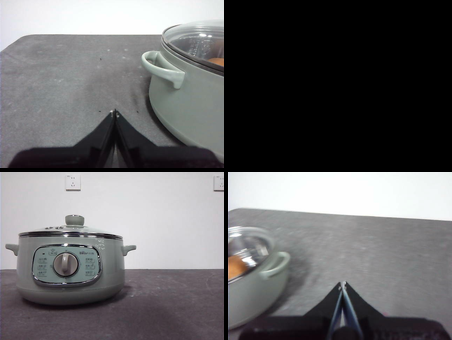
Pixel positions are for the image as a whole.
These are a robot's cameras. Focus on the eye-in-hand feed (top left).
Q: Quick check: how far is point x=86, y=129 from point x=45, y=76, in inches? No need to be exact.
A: Approximately 8 in.
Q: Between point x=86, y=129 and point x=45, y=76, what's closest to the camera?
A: Point x=86, y=129.
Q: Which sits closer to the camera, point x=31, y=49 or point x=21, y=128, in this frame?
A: Point x=21, y=128.
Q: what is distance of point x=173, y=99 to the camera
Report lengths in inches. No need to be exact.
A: Approximately 9 in.
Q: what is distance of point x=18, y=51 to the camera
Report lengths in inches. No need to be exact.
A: Approximately 21 in.
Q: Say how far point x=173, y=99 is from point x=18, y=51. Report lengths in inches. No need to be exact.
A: Approximately 21 in.
